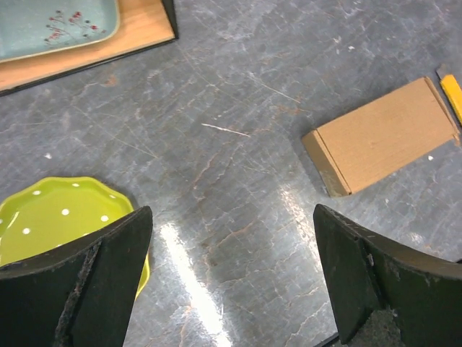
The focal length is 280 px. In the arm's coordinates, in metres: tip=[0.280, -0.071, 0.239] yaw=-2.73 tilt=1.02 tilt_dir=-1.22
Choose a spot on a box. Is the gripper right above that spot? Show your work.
Box: pixel (364, 144)
Going straight down, the gripper lands at: (218, 212)
Error right in the picture ~ 0.183 m
Error up in the picture ~ 0.083 m
Picture right, in the arm's axes = (cos(yaw), sin(yaw)) = (cos(-2.73), sin(-2.73)) = (-0.916, -0.400)
Picture up, in the arm's axes = (-sin(yaw), cos(yaw)) = (0.400, -0.916)
Move = error right * picture right + error up * picture up = 0.183 * (-0.916, -0.400) + 0.083 * (0.400, -0.916) = (-0.134, -0.149) m
Goal = tip + move = (0.280, -0.071) + (-0.134, -0.149) = (0.146, -0.220) m
Distance to move = sqrt((-0.134)**2 + (-0.149)**2) = 0.200 m
Lined up (within 0.02 m)? 0.200 >= 0.02, so no
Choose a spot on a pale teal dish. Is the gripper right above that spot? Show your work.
Pale teal dish: pixel (36, 27)
Going straight down, the gripper lands at: (218, 212)
Error right in the picture ~ -0.228 m
Error up in the picture ~ 0.228 m
Picture right, in the arm's axes = (cos(yaw), sin(yaw)) = (cos(-2.73), sin(-2.73)) = (-0.916, -0.400)
Picture up, in the arm's axes = (-sin(yaw), cos(yaw)) = (0.400, -0.916)
Move = error right * picture right + error up * picture up = -0.228 * (-0.916, -0.400) + 0.228 * (0.400, -0.916) = (0.300, -0.118) m
Goal = tip + move = (0.280, -0.071) + (0.300, -0.118) = (0.580, -0.189) m
Distance to move = sqrt(0.300**2 + (-0.118)**2) = 0.322 m
Lined up (within 0.02 m)? 0.322 >= 0.02, so no
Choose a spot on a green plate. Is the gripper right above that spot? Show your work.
Green plate: pixel (58, 210)
Going straight down, the gripper lands at: (218, 212)
Error right in the picture ~ -0.197 m
Error up in the picture ~ 0.003 m
Picture right, in the arm's axes = (cos(yaw), sin(yaw)) = (cos(-2.73), sin(-2.73)) = (-0.916, -0.400)
Picture up, in the arm's axes = (-sin(yaw), cos(yaw)) = (0.400, -0.916)
Move = error right * picture right + error up * picture up = -0.197 * (-0.916, -0.400) + 0.003 * (0.400, -0.916) = (0.182, 0.076) m
Goal = tip + move = (0.280, -0.071) + (0.182, 0.076) = (0.462, 0.005) m
Distance to move = sqrt(0.182**2 + 0.076**2) = 0.197 m
Lined up (within 0.02 m)? 0.197 >= 0.02, so no
